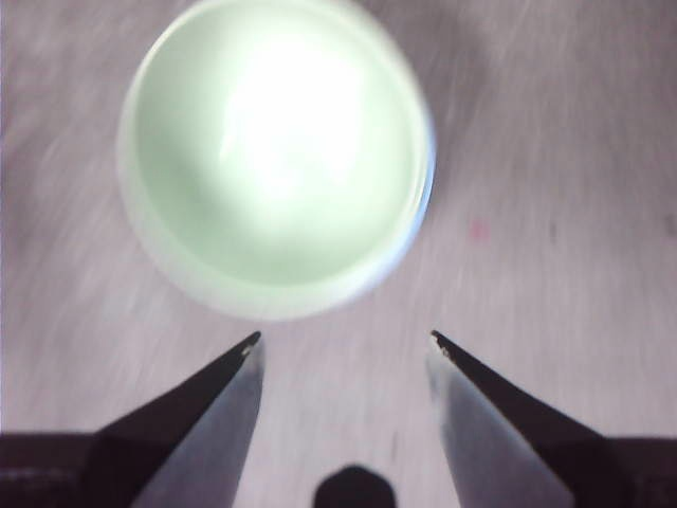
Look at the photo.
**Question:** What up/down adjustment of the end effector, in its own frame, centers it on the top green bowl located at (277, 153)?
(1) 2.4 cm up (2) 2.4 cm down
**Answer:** (1)

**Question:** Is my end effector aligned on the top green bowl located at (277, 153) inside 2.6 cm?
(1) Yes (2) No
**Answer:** (2)

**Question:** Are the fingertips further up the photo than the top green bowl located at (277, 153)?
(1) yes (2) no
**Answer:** (2)

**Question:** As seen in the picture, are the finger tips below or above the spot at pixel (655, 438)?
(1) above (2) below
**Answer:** (1)

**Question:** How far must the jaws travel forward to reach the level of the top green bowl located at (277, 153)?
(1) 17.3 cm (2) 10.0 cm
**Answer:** (1)

